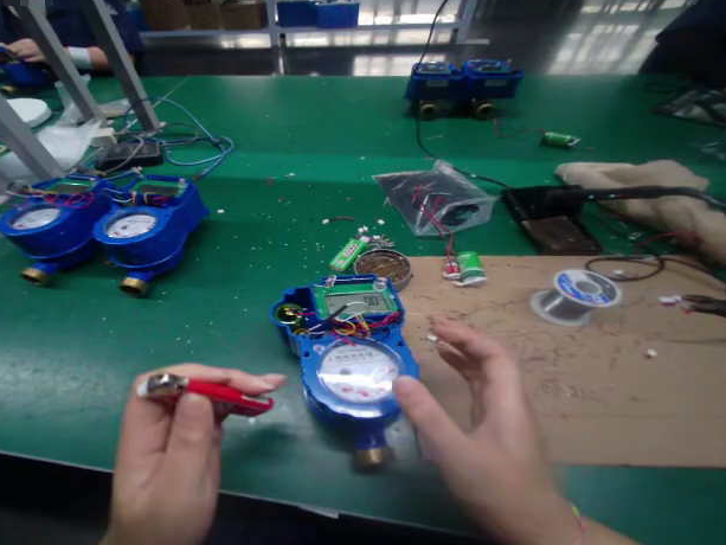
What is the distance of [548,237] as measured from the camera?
0.522 meters

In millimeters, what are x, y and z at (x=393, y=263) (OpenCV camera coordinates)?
(33, -15, 457)

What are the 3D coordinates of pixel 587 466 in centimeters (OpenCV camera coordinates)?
(17.0, 20.0, 34.7)

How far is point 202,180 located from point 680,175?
2.334ft

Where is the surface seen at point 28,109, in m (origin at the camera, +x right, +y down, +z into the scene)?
(-0.844, -0.547, 0.750)

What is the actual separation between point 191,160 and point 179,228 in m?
0.340

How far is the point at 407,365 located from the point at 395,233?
0.963 ft

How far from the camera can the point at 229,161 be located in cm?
65.1

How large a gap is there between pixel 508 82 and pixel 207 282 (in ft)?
2.573

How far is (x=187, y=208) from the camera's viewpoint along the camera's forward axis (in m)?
0.418

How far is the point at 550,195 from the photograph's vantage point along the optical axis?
53.2cm

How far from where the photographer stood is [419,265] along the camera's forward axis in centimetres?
48.7

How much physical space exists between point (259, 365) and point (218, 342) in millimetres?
58

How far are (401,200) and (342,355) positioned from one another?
360mm

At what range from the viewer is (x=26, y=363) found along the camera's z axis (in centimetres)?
35.0

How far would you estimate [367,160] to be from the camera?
67.0cm

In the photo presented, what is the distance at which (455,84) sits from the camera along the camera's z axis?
2.511ft

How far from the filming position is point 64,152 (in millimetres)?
622
